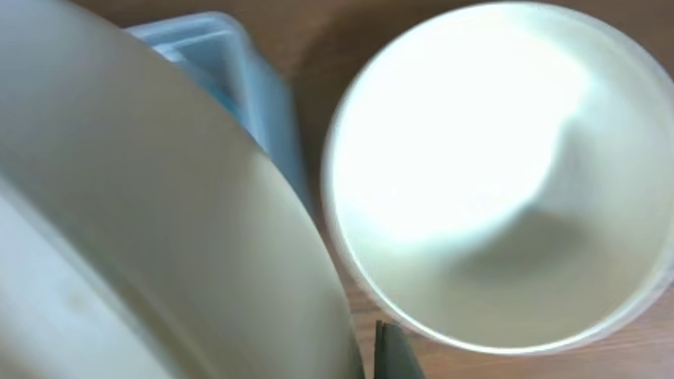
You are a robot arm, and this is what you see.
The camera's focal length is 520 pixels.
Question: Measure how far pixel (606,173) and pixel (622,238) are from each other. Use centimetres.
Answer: About 3.7 centimetres, straight-line.

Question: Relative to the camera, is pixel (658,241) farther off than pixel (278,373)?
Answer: yes

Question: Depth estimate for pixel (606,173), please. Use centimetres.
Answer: 28.5 centimetres, roughly.

